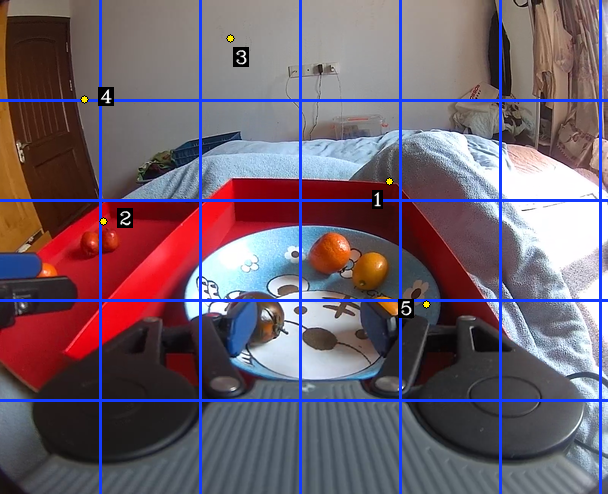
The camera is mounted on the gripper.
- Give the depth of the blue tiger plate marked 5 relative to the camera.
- about 0.203 m
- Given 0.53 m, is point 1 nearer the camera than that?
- yes
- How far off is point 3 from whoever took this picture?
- about 1.611 m
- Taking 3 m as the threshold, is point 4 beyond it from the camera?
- no
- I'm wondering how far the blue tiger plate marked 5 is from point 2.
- about 0.490 m
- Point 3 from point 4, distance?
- about 1.455 m
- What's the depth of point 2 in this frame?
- about 0.393 m
